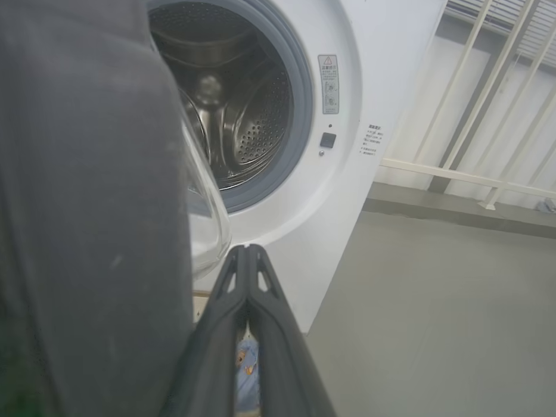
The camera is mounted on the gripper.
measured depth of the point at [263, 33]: 36 cm
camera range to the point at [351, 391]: 59 cm
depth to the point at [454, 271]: 108 cm
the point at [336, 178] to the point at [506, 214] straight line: 145 cm
